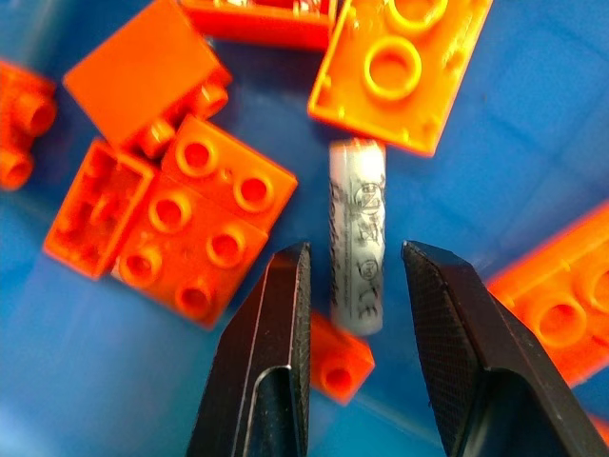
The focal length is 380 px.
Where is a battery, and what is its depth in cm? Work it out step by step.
Location: (358, 232)
Opposite edges: (357, 140), (357, 335)
Span in pixels = 335 − 140 = 195 px
Physical span ≈ 5.0 cm
Distance = focal length × physical span / span in pixels = 380 × 5.0 / 195 = 9.7 cm
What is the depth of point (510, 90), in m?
0.097
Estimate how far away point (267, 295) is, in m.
0.073
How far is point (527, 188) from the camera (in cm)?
10.0
